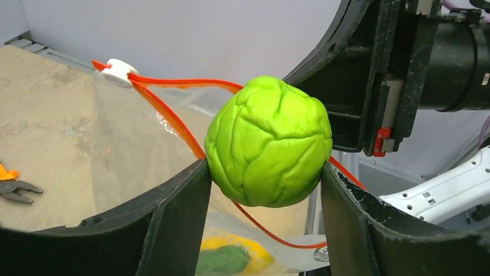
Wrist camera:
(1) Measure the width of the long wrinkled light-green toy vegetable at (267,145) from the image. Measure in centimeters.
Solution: Probably around 5.8 centimetres.
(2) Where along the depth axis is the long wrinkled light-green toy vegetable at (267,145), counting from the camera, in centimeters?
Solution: Roughly 12.4 centimetres from the viewpoint.
